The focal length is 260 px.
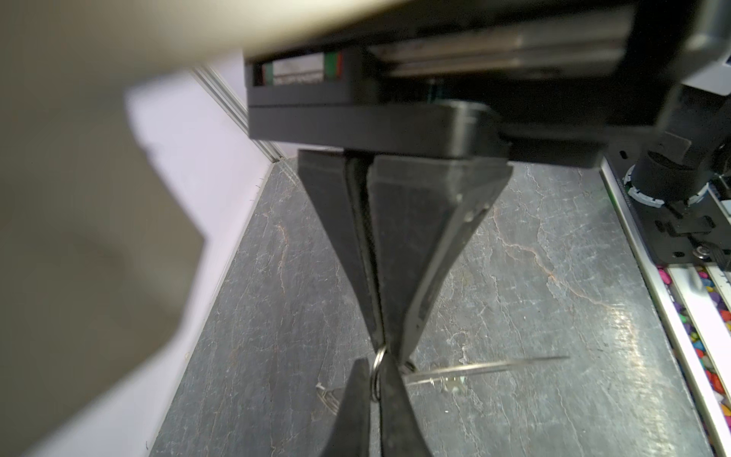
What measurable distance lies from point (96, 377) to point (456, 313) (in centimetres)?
57.1

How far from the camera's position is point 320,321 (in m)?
0.425

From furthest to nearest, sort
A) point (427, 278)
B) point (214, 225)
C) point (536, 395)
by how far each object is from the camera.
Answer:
point (214, 225), point (536, 395), point (427, 278)

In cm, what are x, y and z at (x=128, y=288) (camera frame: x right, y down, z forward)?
(-43.2, 10.6, 45.9)

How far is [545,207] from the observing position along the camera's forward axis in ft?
1.218

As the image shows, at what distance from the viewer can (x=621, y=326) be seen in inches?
10.84

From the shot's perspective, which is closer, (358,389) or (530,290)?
(358,389)

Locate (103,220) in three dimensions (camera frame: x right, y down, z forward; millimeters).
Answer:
(-456, -7, 438)

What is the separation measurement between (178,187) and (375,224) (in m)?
0.643

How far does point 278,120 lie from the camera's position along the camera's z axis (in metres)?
0.071

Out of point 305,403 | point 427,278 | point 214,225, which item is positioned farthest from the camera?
point 214,225

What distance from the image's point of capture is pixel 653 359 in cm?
25.4

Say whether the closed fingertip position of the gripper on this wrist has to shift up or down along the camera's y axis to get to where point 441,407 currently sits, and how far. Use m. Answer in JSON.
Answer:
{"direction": "down", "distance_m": 0.150}

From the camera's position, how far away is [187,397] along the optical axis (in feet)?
1.496

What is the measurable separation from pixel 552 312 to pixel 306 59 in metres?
0.362

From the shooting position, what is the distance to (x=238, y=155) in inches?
27.41

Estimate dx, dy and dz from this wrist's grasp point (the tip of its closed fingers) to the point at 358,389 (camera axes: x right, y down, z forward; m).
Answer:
(-0.003, -0.006, -0.019)

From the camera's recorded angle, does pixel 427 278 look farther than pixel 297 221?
No

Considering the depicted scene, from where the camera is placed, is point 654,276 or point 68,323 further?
point 68,323

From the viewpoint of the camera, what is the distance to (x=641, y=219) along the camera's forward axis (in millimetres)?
310

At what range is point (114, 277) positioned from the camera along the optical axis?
44.4 centimetres

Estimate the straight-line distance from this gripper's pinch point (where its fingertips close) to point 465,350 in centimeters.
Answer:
27.5

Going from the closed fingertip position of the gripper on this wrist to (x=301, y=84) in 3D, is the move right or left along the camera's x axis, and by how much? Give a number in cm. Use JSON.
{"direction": "left", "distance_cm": 1.6}

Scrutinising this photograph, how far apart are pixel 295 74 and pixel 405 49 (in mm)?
30

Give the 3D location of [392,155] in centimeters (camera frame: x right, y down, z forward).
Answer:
(0.5, -1.4, 5.6)
